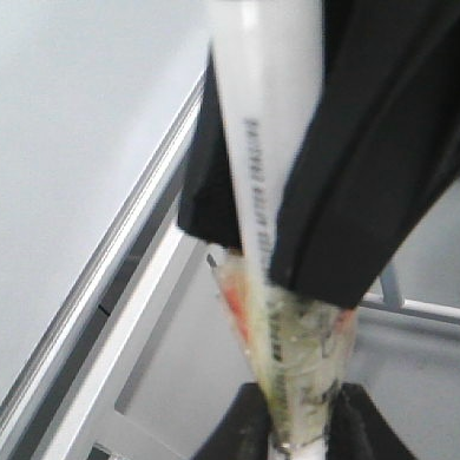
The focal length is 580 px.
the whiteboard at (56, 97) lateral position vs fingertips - 112 millimetres left
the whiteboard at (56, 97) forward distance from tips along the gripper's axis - 185 millimetres
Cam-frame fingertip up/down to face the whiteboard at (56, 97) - Up
